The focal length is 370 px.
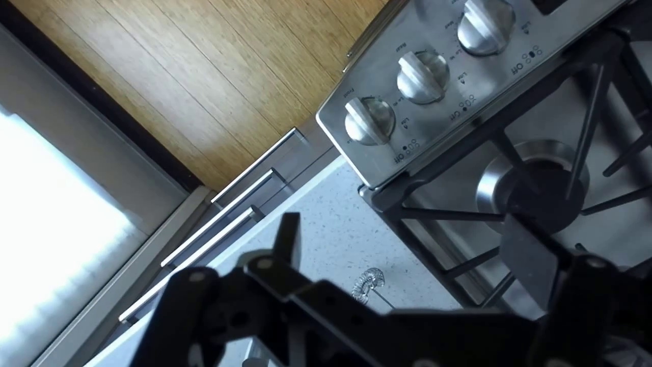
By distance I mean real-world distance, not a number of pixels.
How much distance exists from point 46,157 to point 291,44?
0.811 m

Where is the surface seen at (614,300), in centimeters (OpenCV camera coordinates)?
(7.1, 2.9, 9.3)

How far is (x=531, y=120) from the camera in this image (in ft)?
1.338

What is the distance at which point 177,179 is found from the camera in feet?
4.903

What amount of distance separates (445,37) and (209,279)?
346 millimetres

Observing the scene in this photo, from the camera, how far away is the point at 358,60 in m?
0.392

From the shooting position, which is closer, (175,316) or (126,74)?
(175,316)

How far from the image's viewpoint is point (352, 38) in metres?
1.258

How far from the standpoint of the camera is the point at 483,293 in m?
0.481

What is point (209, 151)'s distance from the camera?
144.8cm

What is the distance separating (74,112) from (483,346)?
1559 millimetres

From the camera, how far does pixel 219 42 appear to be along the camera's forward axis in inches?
50.69

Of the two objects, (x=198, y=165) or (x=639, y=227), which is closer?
(x=639, y=227)

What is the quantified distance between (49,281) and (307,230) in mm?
735

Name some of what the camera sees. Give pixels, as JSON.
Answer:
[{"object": "silver container", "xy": [255, 352]}]

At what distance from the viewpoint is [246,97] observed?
1356 millimetres

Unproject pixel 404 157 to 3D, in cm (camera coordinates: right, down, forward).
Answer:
(8.1, -2.9, 39.7)

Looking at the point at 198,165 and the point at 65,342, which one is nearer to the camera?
the point at 65,342
